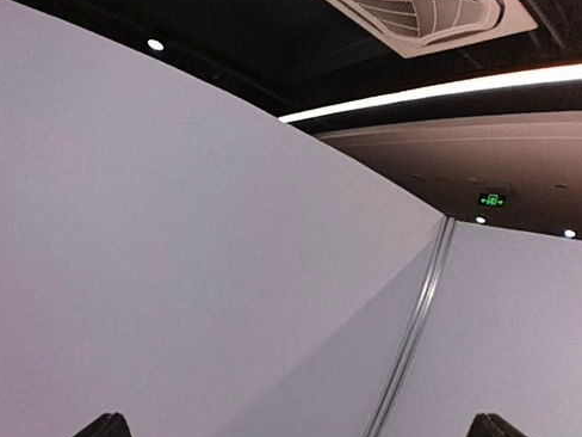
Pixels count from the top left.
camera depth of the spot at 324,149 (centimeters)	79.8
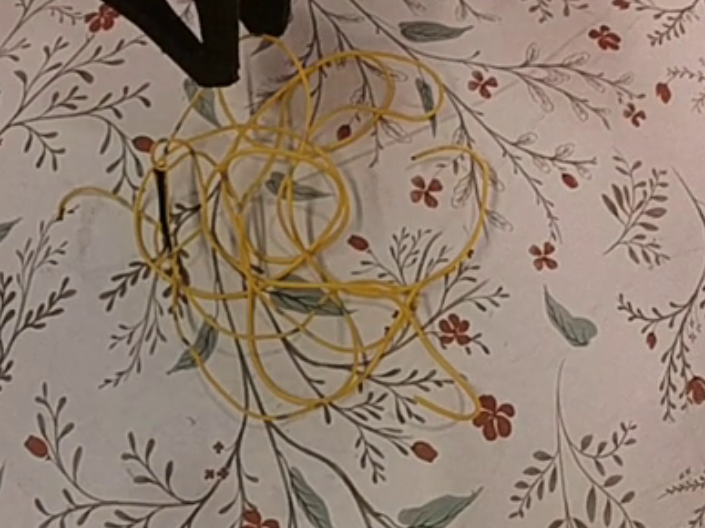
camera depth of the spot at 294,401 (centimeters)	22.0
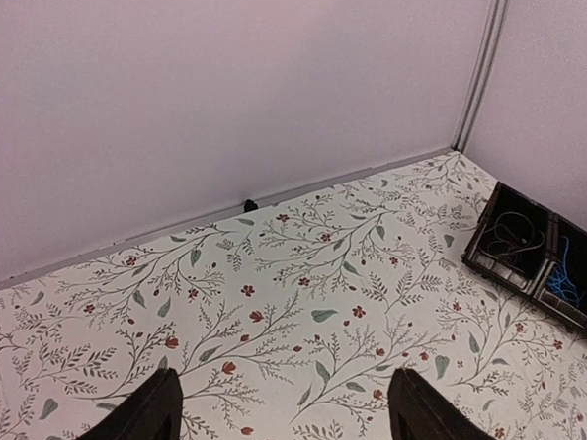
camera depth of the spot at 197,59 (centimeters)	37.2
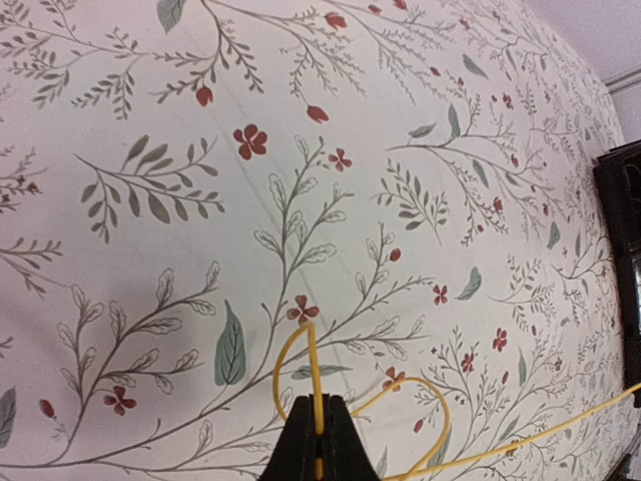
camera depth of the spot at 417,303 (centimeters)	17.4
